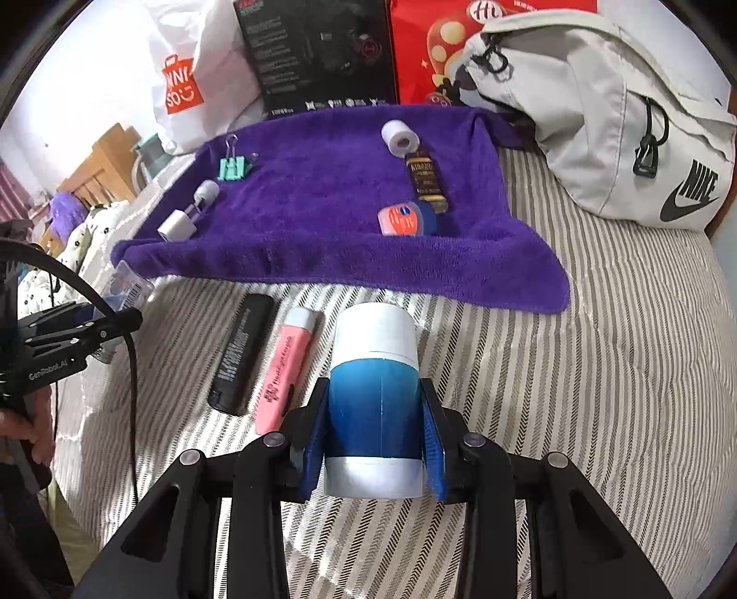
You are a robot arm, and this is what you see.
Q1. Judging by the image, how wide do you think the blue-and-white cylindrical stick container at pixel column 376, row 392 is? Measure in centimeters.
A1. 3.6cm.

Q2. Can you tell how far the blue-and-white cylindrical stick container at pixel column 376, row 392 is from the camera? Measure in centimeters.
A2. 9.6cm.

